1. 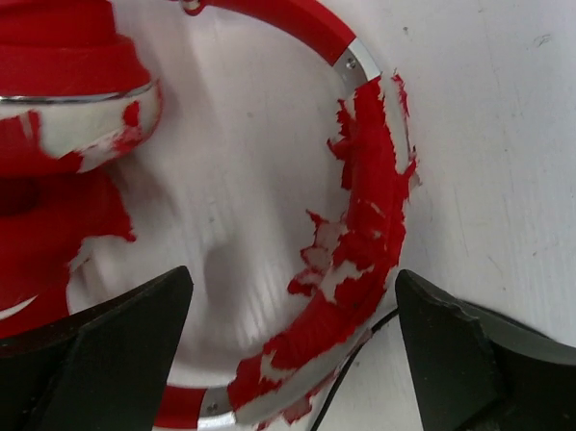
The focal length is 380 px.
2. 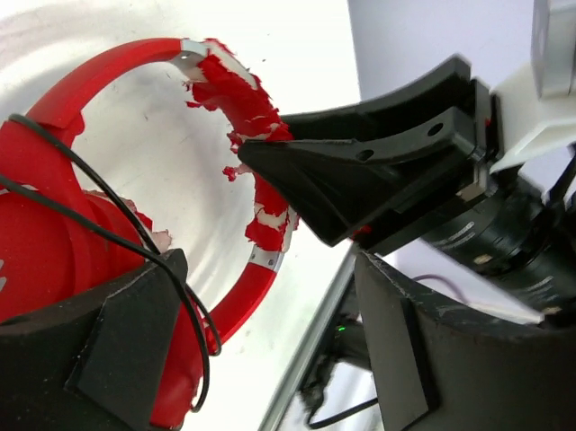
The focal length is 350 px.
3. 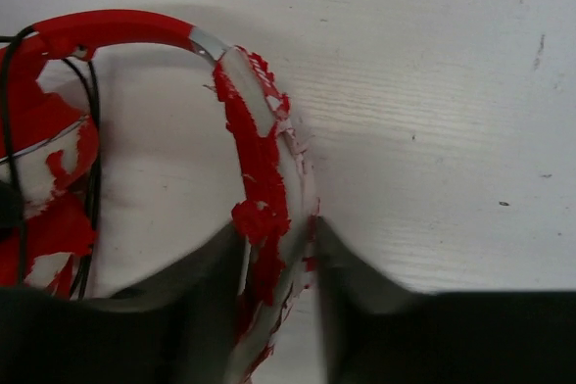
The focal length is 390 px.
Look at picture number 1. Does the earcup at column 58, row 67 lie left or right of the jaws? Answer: Left.
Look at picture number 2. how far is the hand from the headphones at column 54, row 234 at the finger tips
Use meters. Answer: About 0.079 m.
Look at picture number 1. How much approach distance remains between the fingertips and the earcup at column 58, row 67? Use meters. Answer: About 0.020 m.
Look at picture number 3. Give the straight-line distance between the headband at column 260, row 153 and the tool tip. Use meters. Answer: About 0.036 m.
